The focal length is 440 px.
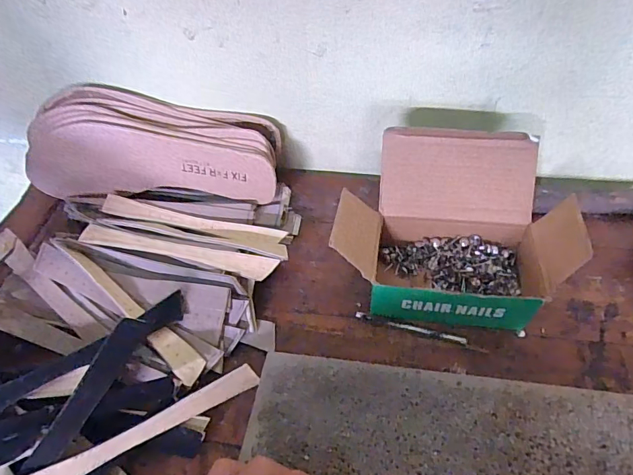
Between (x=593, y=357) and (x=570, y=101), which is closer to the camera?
(x=593, y=357)

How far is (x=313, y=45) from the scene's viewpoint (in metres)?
0.364

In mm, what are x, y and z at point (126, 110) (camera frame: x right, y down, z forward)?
(-184, -124, 422)

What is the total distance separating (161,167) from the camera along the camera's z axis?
1.396 feet

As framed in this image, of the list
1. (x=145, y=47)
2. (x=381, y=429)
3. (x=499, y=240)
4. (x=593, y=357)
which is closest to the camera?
(x=381, y=429)

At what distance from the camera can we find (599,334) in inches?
13.08

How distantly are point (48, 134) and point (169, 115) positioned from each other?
0.371 feet

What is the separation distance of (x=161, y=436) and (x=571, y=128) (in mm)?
410

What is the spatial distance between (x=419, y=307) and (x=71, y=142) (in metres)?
0.353

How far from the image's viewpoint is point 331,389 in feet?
0.993

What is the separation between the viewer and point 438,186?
1.150ft

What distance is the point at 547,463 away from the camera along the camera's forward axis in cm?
26.7

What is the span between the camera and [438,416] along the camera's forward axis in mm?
287

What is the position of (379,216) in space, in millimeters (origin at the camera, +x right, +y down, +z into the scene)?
(52, -17, 355)

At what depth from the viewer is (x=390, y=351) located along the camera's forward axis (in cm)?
33.6

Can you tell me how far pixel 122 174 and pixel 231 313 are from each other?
20.0 centimetres

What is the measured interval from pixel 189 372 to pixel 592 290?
0.324 meters

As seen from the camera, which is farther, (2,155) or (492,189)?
(2,155)

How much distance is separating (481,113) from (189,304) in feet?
0.987

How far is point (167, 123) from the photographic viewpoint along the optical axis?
42.5 centimetres

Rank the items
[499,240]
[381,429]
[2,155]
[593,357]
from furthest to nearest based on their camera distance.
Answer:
1. [2,155]
2. [499,240]
3. [593,357]
4. [381,429]

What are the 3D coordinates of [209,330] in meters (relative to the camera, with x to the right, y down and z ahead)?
(-0.082, 0.071, 0.336)

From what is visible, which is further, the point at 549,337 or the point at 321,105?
the point at 321,105
